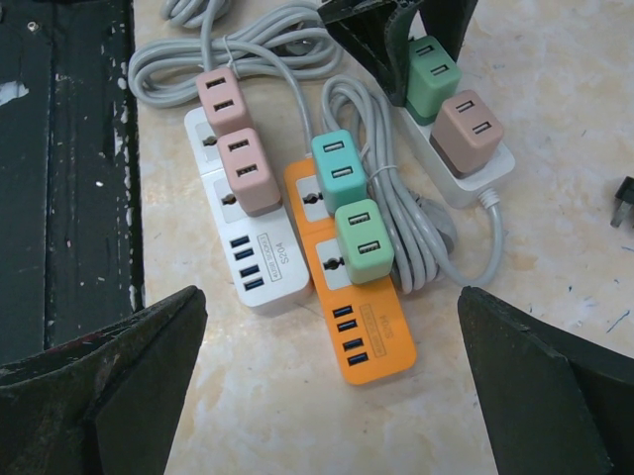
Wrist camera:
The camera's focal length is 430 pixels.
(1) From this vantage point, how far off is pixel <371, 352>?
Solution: 0.264 m
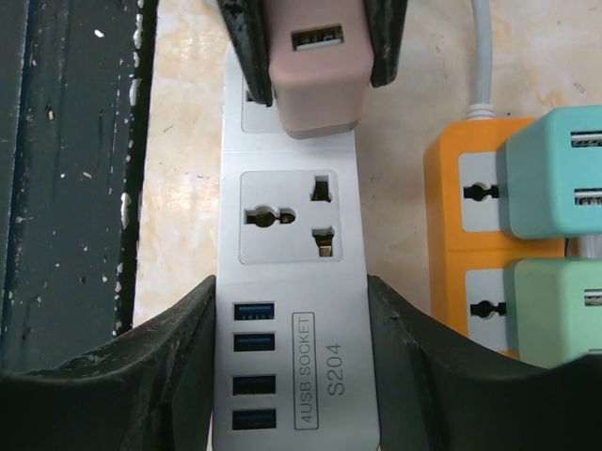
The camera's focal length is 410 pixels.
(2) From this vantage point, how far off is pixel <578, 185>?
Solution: 0.121 m
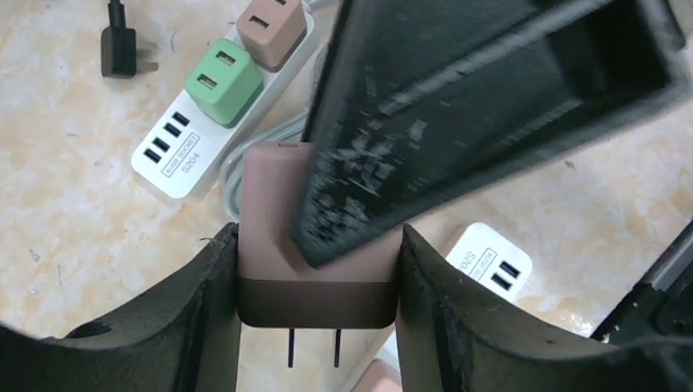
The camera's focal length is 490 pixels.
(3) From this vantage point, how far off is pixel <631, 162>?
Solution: 0.356 m
